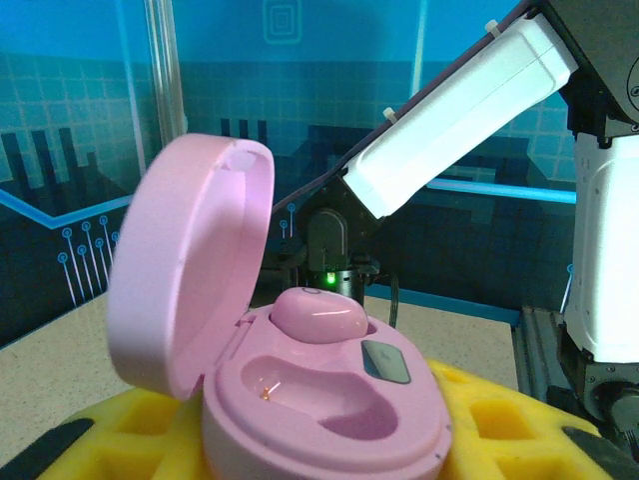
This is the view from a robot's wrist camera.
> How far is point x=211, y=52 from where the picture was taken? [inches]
Roughly 29.5 inches.
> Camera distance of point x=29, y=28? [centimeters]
That's 56.4 centimeters.
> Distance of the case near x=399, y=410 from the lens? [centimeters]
Approximately 5.5 centimeters.
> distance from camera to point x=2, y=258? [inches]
22.6 inches from the camera.
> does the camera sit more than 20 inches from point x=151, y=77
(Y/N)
Y
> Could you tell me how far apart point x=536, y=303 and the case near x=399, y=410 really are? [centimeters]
About 73.1 centimeters apart.
